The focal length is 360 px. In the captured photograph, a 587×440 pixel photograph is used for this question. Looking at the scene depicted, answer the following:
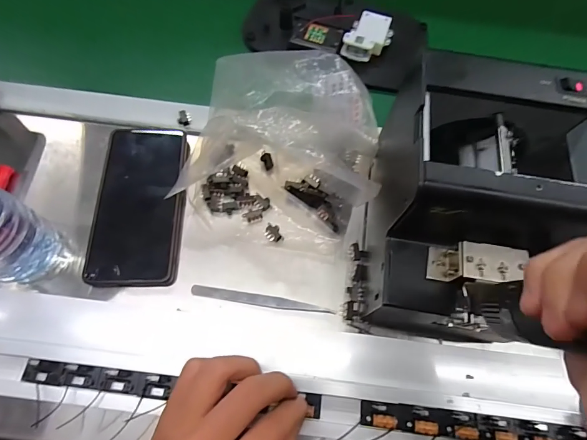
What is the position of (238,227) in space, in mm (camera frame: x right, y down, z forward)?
(-54, 8, 352)

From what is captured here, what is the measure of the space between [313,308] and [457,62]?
223mm

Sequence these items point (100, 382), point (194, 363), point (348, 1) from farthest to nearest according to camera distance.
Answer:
point (348, 1), point (100, 382), point (194, 363)

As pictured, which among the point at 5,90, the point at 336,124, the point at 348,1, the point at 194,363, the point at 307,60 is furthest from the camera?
the point at 348,1

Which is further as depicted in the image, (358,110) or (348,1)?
(348,1)

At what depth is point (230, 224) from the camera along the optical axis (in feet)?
1.159

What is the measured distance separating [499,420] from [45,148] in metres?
0.594

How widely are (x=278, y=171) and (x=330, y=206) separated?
69 mm

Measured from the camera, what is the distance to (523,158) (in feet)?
0.974

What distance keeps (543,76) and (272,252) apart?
0.832ft

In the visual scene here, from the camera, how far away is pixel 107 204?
1.109ft

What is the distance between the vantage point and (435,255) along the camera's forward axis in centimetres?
26.3

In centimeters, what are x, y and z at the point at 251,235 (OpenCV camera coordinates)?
(-4.2, 1.6, 35.0)

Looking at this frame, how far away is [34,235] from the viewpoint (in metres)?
0.308

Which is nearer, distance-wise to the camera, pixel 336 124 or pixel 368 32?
pixel 336 124

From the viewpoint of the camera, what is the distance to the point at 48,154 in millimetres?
493

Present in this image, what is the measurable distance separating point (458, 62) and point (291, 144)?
131 millimetres

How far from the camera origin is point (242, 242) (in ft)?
1.138

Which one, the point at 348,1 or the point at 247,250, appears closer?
the point at 247,250

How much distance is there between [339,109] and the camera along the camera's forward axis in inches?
14.13

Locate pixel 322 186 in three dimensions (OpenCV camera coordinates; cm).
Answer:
(2.9, -3.4, 35.7)

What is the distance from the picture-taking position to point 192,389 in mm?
222

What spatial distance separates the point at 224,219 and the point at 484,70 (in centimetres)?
25.1
